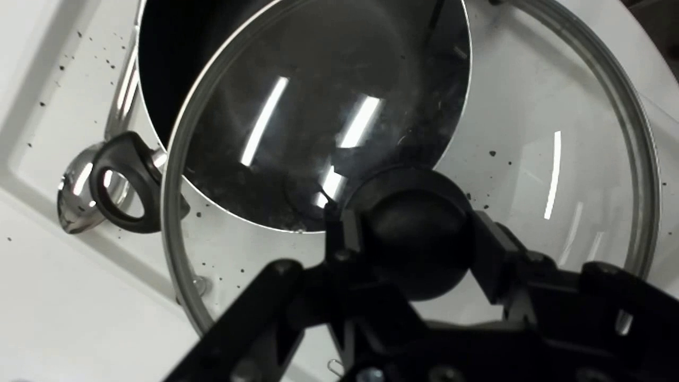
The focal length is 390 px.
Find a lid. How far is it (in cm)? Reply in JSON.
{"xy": [562, 171], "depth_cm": 38.1}
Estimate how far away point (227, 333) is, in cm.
9.1
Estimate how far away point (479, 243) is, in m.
0.152
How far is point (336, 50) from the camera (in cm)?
19.5
